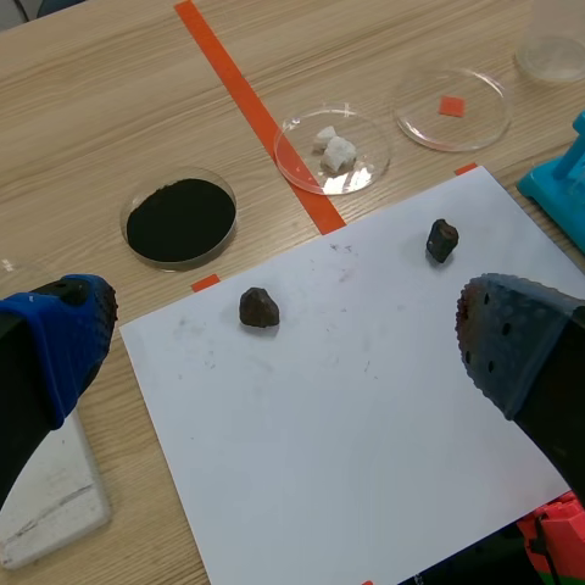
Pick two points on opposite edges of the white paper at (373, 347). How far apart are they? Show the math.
True size ~ 21.0 cm
Endpoints: (324, 237), (463, 547)
Size in the image = sqrt((463 - 324)**2 + (547 - 237)**2) = 340 px
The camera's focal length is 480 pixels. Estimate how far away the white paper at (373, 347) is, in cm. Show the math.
Depth = focal length * true size / size in the image = 480 * 21.0 / 340 = 29.6 cm
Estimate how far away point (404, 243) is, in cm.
34.2
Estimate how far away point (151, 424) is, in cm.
29.9
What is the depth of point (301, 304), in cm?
32.8
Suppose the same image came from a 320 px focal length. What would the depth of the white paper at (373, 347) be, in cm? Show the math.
Depth = focal length * true size / size in the image = 320 * 21.0 / 340 = 19.8 cm
